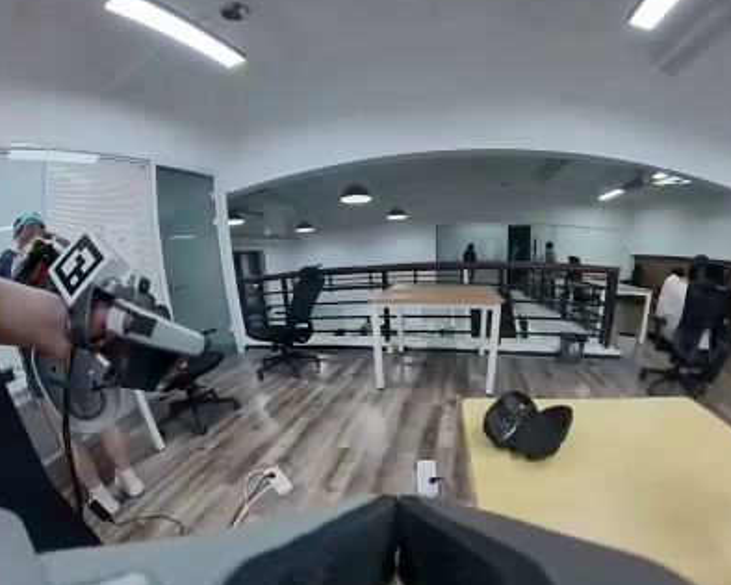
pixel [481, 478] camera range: 1.1 ft
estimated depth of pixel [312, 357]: 9.9 ft
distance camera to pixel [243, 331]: 12.5 ft
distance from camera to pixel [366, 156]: 10.4 ft
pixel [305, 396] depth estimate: 7.3 ft
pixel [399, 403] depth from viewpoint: 6.5 ft
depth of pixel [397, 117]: 9.9 ft
